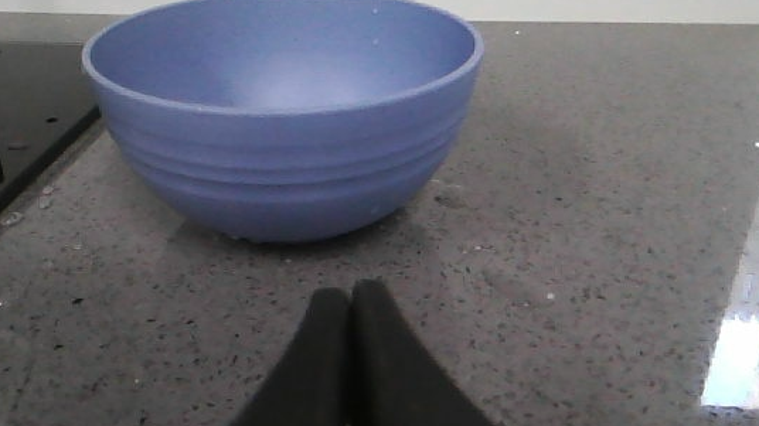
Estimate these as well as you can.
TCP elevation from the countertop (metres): 0.072
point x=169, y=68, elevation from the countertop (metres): 0.049
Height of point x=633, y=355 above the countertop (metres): 0.000
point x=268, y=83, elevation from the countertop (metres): 0.033
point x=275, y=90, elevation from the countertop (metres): 0.030
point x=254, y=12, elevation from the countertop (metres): 0.065
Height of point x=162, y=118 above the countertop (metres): 0.069
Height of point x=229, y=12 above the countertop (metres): 0.066
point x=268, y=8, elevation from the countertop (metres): 0.067
